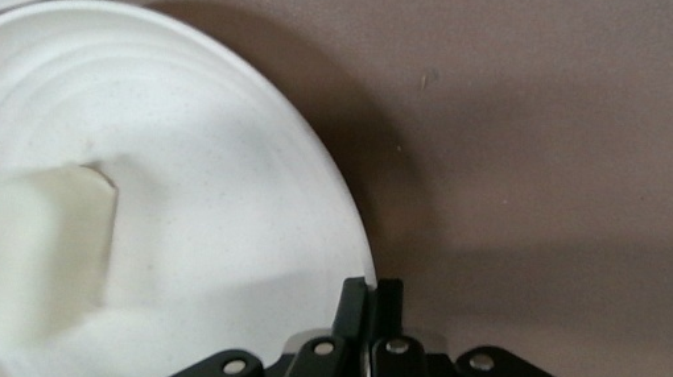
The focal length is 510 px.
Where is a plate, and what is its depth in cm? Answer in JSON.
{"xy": [207, 186], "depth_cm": 18.3}
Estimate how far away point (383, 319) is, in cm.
13.4
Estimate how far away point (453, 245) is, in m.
0.169
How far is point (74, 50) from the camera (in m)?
0.174
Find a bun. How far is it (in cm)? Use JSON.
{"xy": [42, 251], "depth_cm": 17.6}
